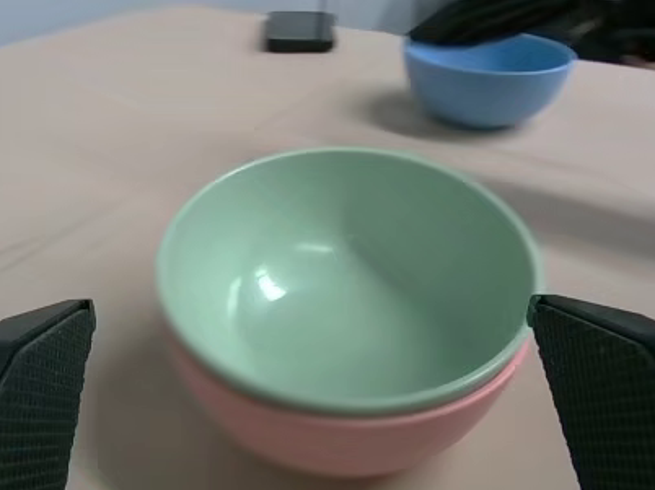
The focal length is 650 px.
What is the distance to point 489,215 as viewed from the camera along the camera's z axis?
0.26 m

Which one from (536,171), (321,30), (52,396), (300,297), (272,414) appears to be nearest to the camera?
(52,396)

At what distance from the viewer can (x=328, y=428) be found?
0.593ft

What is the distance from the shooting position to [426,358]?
0.26 meters

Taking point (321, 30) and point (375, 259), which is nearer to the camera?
point (375, 259)

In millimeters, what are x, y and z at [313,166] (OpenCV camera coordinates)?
(-6, -34, 282)

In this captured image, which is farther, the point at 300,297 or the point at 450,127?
the point at 450,127

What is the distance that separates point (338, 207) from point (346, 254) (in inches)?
0.84

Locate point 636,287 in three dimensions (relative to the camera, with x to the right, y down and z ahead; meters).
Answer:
(0.158, 0.022, 0.350)

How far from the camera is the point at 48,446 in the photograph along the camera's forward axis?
76mm

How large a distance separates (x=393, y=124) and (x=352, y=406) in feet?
1.25

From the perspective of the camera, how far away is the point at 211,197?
0.847 feet

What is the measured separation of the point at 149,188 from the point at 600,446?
1.216 feet

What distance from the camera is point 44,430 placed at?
0.07 metres

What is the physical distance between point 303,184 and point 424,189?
51 millimetres

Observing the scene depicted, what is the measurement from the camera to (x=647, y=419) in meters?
0.08

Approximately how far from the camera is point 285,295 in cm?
28.1

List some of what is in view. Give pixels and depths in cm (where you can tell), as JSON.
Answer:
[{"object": "blue bowl", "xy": [491, 80]}, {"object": "pink bowl", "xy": [351, 432], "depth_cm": 18.1}]
